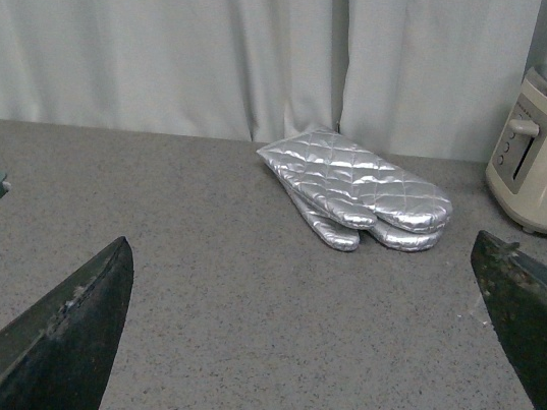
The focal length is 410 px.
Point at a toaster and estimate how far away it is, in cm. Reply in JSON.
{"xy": [537, 165], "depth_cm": 49.4}
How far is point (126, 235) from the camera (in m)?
0.514
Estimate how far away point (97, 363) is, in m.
0.081
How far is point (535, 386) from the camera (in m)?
0.081
